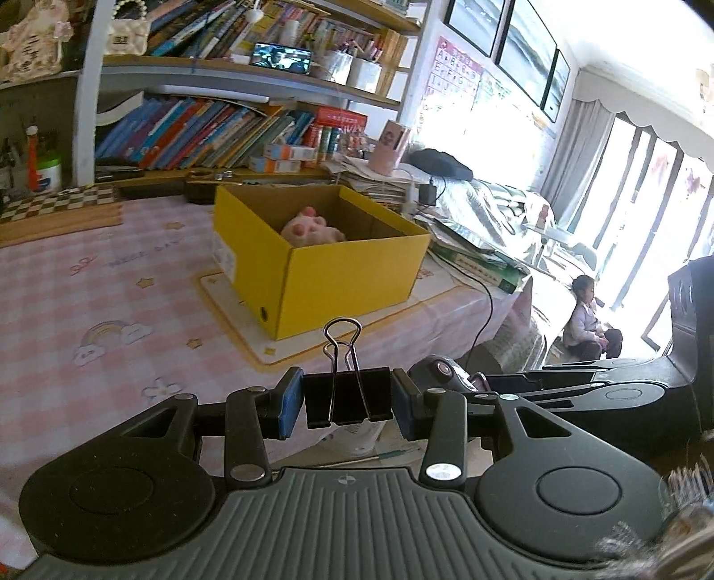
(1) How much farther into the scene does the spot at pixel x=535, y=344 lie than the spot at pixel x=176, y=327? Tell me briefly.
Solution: It's 23.8 inches farther away.
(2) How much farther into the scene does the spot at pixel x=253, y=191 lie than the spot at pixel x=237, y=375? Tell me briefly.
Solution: It's 6.2 inches farther away.
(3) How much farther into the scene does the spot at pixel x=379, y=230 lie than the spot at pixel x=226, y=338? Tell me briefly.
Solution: It's 6.9 inches farther away.
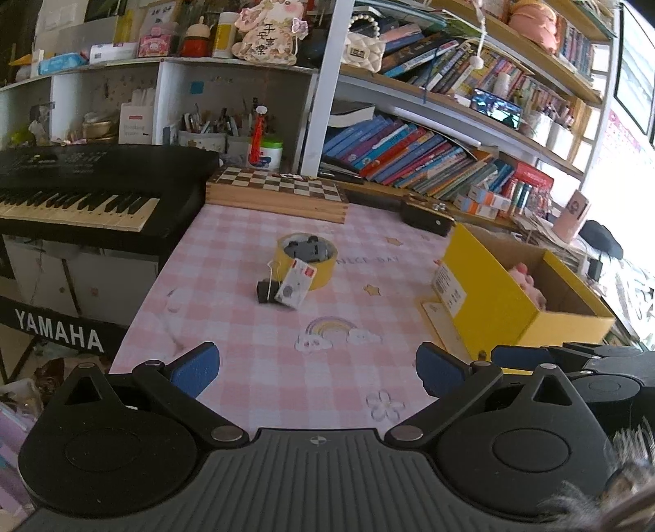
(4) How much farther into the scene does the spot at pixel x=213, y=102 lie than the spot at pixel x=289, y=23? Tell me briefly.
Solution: It's 12.6 inches farther away.
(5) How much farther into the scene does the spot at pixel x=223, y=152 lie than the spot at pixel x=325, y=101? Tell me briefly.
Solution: It's 7.9 inches farther away.
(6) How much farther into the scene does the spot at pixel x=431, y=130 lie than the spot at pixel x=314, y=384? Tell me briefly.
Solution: It's 17.8 inches farther away.
